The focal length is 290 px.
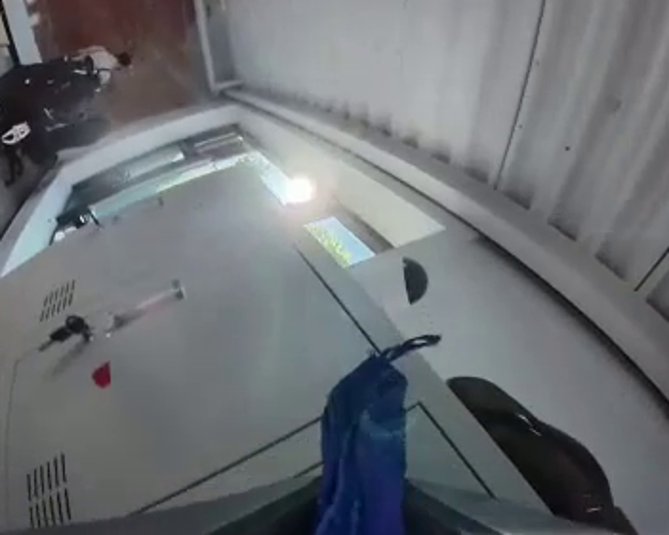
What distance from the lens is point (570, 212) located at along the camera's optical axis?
3.009ft

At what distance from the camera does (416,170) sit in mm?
1368

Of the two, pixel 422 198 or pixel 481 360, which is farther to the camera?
pixel 422 198

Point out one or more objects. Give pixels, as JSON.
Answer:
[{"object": "cloth", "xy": [361, 503]}]

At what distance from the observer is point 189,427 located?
7.88 inches

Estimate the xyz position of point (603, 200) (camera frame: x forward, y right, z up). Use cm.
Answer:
(78.9, 91.8, 29.6)

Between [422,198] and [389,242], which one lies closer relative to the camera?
[422,198]

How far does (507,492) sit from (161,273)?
1.441 feet

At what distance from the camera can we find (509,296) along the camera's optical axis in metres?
0.881

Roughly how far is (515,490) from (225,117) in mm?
4154

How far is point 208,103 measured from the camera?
11.884ft

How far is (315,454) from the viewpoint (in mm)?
179

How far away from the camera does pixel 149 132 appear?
3220 millimetres

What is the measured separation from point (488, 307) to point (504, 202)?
1.747 feet

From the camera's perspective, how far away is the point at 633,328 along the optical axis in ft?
2.021

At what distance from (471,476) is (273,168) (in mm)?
2675

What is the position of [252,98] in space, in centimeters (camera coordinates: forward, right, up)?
(312.2, -91.1, 190.0)

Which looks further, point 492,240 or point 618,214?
point 492,240
